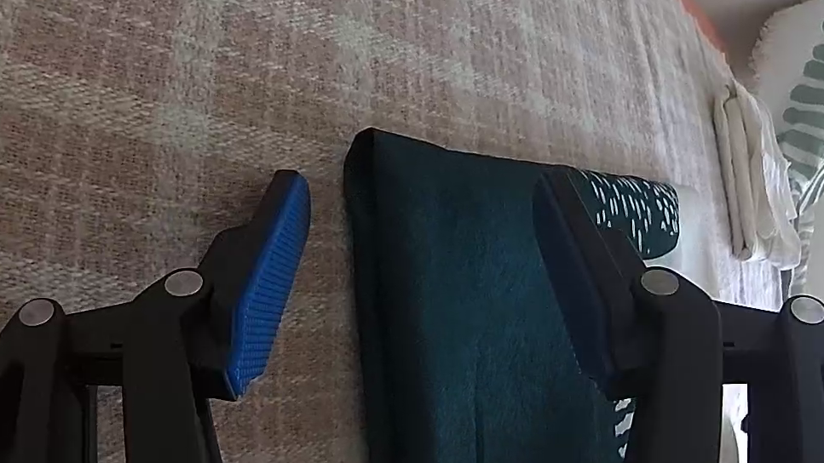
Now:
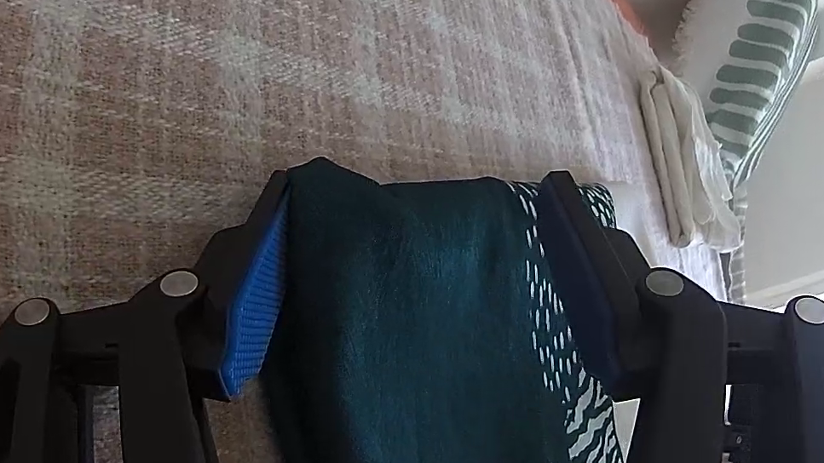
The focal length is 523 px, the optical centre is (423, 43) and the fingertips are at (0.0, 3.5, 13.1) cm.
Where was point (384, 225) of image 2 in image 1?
[447, 192]
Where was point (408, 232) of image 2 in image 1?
[469, 201]
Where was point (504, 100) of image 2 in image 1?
[583, 98]
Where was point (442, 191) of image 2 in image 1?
[504, 168]
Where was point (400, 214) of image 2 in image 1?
[462, 183]
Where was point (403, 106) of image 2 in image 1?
[493, 94]
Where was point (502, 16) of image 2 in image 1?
[585, 22]
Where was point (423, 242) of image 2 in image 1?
[484, 212]
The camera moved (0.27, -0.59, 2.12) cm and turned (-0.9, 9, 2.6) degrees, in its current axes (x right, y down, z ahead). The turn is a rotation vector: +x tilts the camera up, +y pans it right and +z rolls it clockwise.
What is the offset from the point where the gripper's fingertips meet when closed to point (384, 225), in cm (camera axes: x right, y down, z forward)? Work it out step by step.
Match in image 1: (447, 192)
Lens distortion: too large to triangulate
Depth ≈ 11.7 cm
Right of the camera = (x - centre x) * depth / focal length = (384 - 423) * 11.7 / 523 = -0.9 cm
Down from the camera = (y - centre y) * depth / focal length = (225 - 43) * 11.7 / 523 = 4.1 cm
Offset = (right, down, depth) - fingertips = (-0.9, 4.1, 11.7) - (0.0, 3.5, 13.1) = (-0.9, 0.6, -1.4) cm
Would closing now pinch that exact spot? yes
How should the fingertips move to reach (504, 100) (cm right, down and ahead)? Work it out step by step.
Match in image 1: (583, 98)
Lens distortion: small
Corrected for the turn = (583, 98) rotated by (0.9, -9, -2.6) degrees = (498, 83)
Shift in y = 83 - 100 = -17 px
Pixels from centre = 83 - 43 = 40 px
Depth = (focal length * move down - pixels from centre * move ahead) / shift = (523 * (-0.59) - 40 * 2.12) / (-17) = (-308.57 - 84.8) / (-17) = -393.37 / (-17) = 23.1 cm
Right of the camera = (x - centre x) * depth / focal length = (504 - 423) * 23.1 / 523 = 3.6 cm
Down from the camera = (y - centre y) * depth / focal length = (100 - 43) * 23.1 / 523 = 2.5 cm
Offset = (right, down, depth) - fingertips = (3.6, 2.5, 23.1) - (0.0, 3.5, 13.1) = (3.6, -1.0, 10.0) cm
Would closing now pinch that exact spot? no
